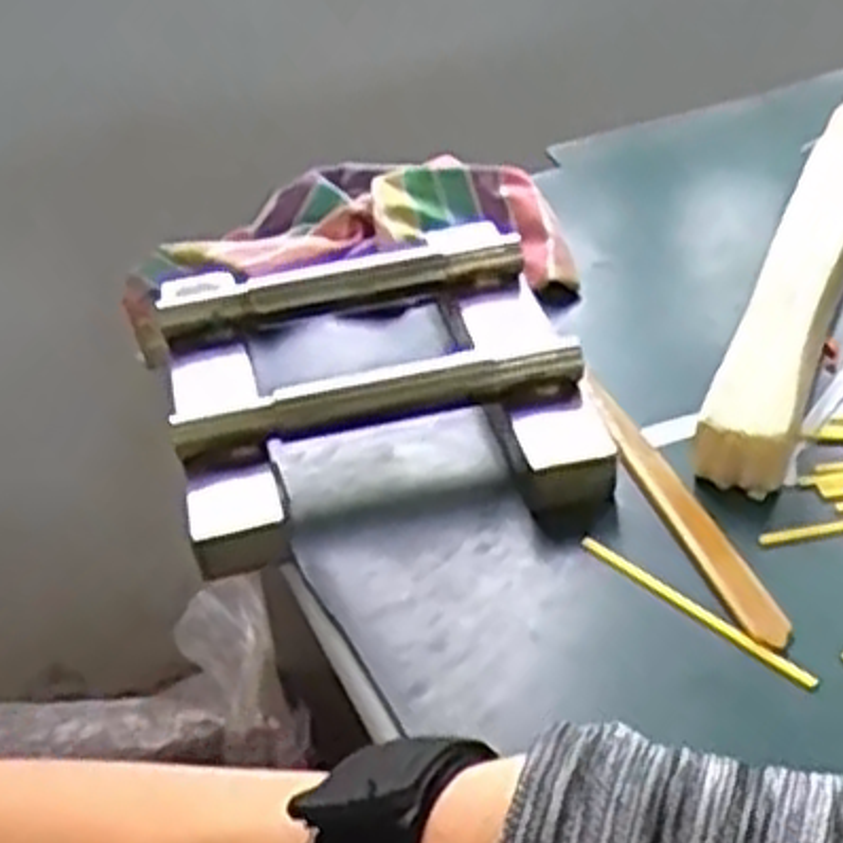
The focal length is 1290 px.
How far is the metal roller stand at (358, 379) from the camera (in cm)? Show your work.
Edge pixels: (170, 434), (584, 356)
Real span ≈ 19.5 cm
Span in the image = √((584 - 170)² + (434 - 356)²) = 421 px
Distance from the camera = focal length × real span / span in the image = 1290 × 19.5 / 421 = 59.8 cm
